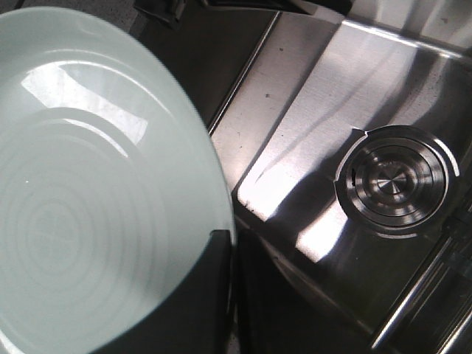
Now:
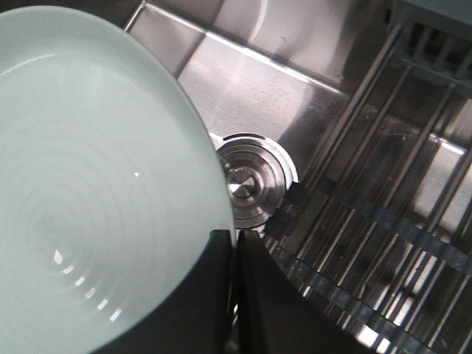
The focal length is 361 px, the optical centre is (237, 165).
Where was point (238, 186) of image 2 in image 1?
[387, 181]
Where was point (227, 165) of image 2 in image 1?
[375, 159]
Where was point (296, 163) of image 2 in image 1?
[455, 155]
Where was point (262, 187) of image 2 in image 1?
[416, 183]
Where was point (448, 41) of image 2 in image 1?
out of view
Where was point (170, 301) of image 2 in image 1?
on the gripper
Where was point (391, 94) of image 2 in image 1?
out of view
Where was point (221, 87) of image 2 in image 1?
[366, 78]
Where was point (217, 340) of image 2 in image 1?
on the gripper
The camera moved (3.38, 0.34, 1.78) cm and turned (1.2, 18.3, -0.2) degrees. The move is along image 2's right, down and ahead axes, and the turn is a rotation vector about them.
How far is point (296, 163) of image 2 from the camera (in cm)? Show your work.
In image 1: (455, 155)
Lens distortion: small
With the camera's turn undone = (455, 155) rotated by (-1.2, -18.3, 0.2) degrees = (319, 164)
Disparity in x = 319 - 296 = 23 px
Pixels from centre = 319 - 237 = 82 px
Depth = (focal length * move right - pixels from centre * move ahead) / disparity = (361 * 3.38 - 82 * 1.78) / 23 = (1220.18 - 145.96) / 23 = 1074.22 / 23 = 46.7 cm
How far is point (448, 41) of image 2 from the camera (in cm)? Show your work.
In image 1: out of view, so can't triangulate
Estimated depth ≈ 25.3 cm
